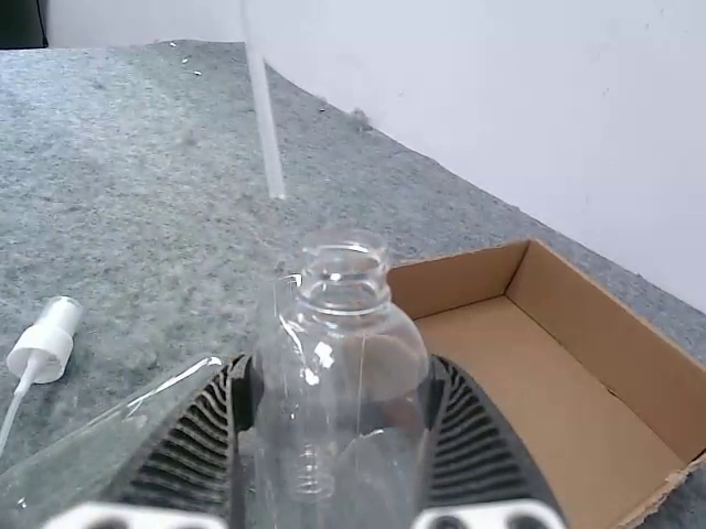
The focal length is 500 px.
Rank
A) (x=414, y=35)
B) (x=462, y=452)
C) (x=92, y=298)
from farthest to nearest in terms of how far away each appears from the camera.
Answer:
(x=414, y=35) > (x=92, y=298) > (x=462, y=452)

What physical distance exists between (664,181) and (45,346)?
487mm

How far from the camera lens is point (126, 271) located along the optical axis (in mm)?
322

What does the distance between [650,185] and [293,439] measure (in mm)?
461

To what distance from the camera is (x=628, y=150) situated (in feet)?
1.531

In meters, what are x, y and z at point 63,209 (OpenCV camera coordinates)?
(-0.212, -0.039, 0.354)

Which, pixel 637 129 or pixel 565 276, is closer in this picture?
pixel 565 276

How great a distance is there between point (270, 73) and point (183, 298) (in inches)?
21.28

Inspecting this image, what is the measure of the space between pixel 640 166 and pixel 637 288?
11.3cm

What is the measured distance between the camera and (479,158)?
577 millimetres

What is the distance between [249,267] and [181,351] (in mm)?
91

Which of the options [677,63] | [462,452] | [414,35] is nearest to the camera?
[462,452]

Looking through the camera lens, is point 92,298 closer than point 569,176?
Yes

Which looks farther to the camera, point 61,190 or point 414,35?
point 414,35

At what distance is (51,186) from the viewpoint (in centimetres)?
37.2

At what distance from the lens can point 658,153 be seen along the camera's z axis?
449 mm

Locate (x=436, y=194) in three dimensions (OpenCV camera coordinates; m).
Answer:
(0.079, -0.076, 0.535)

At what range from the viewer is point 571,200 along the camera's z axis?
1.704 ft

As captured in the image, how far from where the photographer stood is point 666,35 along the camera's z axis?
1.356 feet

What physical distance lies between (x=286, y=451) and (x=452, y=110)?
1.744 ft

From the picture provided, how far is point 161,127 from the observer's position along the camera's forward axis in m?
0.493

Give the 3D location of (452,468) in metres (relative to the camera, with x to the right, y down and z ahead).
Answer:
(0.016, 0.036, 0.089)

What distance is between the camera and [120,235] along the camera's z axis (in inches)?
13.77
